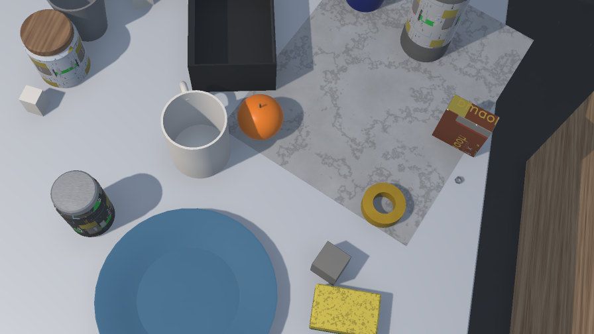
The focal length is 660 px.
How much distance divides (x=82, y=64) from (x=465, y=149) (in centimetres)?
57.3

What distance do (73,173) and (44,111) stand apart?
0.19 m

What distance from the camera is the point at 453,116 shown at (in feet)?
3.00

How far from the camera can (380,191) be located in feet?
3.05

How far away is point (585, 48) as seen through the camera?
189.0 cm

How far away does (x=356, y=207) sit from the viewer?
0.94m

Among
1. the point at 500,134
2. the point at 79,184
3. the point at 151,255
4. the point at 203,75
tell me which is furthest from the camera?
the point at 500,134

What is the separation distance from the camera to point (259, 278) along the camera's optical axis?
2.883ft

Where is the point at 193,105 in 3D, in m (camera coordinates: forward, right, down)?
(0.914, -0.143, -0.086)

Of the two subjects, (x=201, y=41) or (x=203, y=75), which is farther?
(x=201, y=41)

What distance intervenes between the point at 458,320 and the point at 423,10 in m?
0.43

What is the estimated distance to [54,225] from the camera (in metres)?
0.91

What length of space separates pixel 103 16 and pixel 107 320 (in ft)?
1.47

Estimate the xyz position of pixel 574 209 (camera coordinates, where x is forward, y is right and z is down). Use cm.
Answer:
(135.0, 56.6, 8.7)

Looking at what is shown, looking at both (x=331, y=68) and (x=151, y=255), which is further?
(x=331, y=68)

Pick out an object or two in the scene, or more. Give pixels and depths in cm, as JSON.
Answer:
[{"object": "box", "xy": [465, 126], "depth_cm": 91.8}, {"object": "mug", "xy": [196, 129], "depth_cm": 96.9}, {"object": "sponge", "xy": [345, 310], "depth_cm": 85.7}]

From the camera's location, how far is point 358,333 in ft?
2.78

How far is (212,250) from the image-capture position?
2.956 ft
